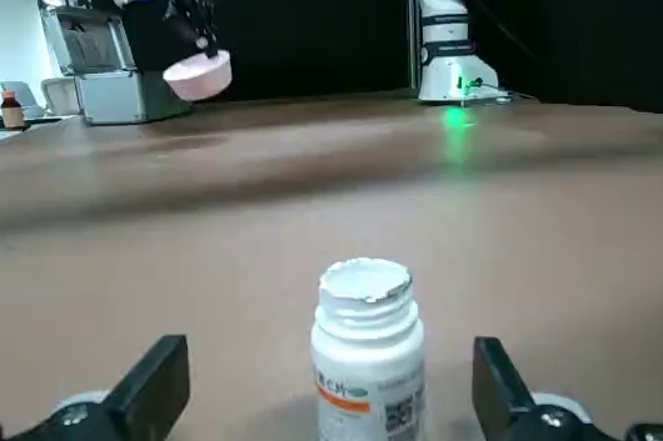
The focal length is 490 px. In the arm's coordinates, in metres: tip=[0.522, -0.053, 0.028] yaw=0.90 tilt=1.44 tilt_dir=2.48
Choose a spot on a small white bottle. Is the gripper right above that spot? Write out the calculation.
Small white bottle: pixel (367, 335)
Where the gripper would land: (334, 342)
Error right in the picture ≈ 0.011 m
Error up in the picture ≈ -0.022 m
Picture right, in the arm's axes = (cos(yaw), sin(yaw)) = (cos(0.90), sin(0.90)) = (0.622, 0.783)
Picture up, in the arm's axes = (-sin(yaw), cos(yaw)) = (-0.783, 0.622)
Move = error right × picture right + error up × picture up = 0.011 × (0.622, 0.783) + (-0.022) × (-0.783, 0.622) = (0.024, -0.005) m
New position = tip + move = (0.522, -0.053) + (0.024, -0.005) = (0.546, -0.058) m
Length of the move = √(0.024² + (-0.005)²) = 0.025 m
Lined up (within 0.02 m)? 0.025 ≥ 0.02, so no
